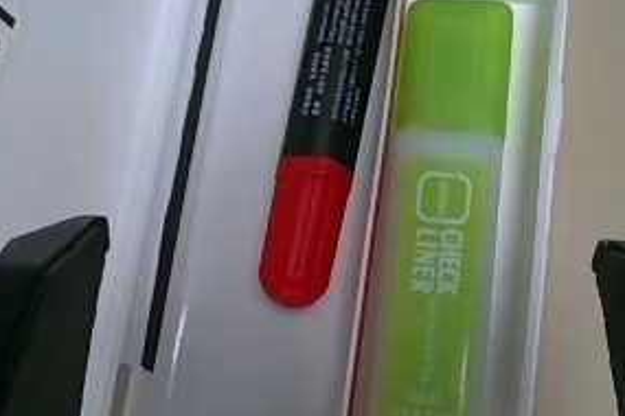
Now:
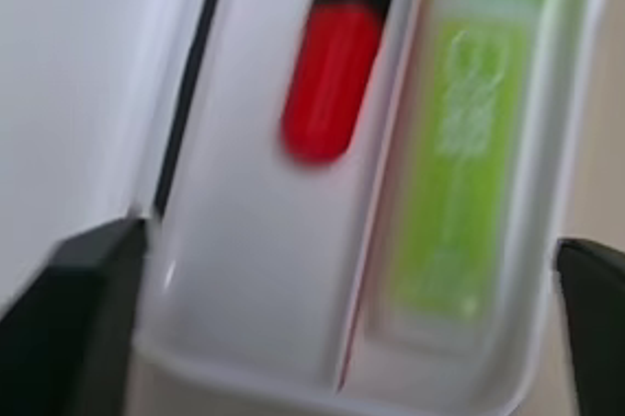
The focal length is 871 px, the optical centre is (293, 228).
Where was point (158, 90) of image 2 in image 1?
[140, 244]
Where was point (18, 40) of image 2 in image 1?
[1, 220]
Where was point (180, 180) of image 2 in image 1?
[167, 329]
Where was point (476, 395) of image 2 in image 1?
out of view
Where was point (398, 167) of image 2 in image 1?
[374, 308]
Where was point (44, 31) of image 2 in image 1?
[26, 206]
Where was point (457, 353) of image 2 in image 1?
out of view
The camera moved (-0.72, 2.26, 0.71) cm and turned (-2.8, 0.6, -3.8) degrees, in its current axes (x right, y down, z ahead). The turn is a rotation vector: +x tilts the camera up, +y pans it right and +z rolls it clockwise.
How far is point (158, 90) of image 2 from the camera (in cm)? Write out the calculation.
Match in image 1: (140, 244)
Lens distortion: small
Corrected for the turn = (140, 244) rotated by (2.8, -0.6, 3.8) degrees = (131, 191)
Disparity in y = 191 - 90 = 101 px
Pixels from centre = 191 - 228 = -37 px
Depth = (focal length * move down - pixels from centre * move ahead) / disparity = (871 * 2.26 - (-37) * 0.71) / 101 = (1968.46 - (-26.27)) / 101 = 1994.73 / 101 = 19.7 cm
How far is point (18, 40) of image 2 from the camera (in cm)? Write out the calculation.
Match in image 1: (1, 220)
Lens distortion: small
Corrected for the turn = (1, 220) rotated by (2.8, -0.6, 3.8) degrees = (-7, 158)
Disparity in y = 158 - 40 = 118 px
Pixels from centre = 158 - 228 = -70 px
Depth = (focal length * move down - pixels from centre * move ahead) / disparity = (871 * 2.26 - (-70) * 0.71) / 118 = (1968.46 - (-49.7)) / 118 = 2018.16 / 118 = 17.1 cm
